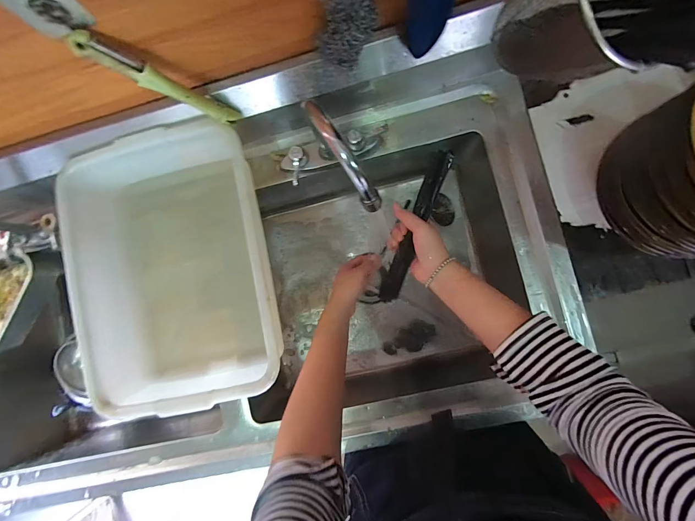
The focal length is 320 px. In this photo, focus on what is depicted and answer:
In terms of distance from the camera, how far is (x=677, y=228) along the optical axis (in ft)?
1.223

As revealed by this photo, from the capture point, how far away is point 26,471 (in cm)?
58.2

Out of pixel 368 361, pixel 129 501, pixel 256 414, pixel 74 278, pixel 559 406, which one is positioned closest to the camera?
pixel 559 406

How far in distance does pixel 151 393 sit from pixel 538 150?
0.729 meters

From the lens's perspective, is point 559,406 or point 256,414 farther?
point 256,414

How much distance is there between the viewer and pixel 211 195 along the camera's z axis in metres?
0.585

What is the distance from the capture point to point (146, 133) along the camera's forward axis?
20.46 inches

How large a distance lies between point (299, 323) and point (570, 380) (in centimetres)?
52.1

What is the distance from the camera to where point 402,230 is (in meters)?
0.483

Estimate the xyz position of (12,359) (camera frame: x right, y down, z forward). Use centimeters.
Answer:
(-66.0, 19.6, 63.2)

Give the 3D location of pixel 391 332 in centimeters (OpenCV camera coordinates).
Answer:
(9.6, 15.9, 70.6)

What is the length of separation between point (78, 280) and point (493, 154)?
672 millimetres

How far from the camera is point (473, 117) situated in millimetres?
531

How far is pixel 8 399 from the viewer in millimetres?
633

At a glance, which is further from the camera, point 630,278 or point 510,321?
point 630,278

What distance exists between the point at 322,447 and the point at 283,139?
18.89 inches

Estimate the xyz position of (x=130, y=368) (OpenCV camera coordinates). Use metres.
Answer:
(-0.364, 0.180, 0.538)

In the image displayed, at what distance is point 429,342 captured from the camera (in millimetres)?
689

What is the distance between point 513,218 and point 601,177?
12.1 centimetres

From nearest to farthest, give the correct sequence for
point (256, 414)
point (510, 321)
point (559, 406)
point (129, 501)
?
point (559, 406), point (510, 321), point (256, 414), point (129, 501)

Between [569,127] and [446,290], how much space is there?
0.341 meters

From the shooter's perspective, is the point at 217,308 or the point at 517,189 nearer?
the point at 517,189

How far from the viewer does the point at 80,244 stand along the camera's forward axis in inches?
19.23
